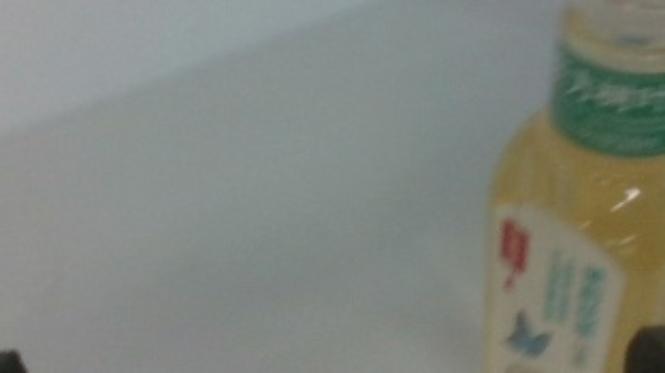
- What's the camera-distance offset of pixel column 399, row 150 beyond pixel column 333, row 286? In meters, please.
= 0.073
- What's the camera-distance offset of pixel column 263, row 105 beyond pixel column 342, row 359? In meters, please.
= 0.150
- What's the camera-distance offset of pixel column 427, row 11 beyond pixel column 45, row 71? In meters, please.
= 0.082
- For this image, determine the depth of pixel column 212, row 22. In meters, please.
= 0.574
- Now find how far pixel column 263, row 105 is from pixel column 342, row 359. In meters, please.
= 0.197
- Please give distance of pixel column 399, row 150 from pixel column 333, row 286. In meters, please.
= 0.104
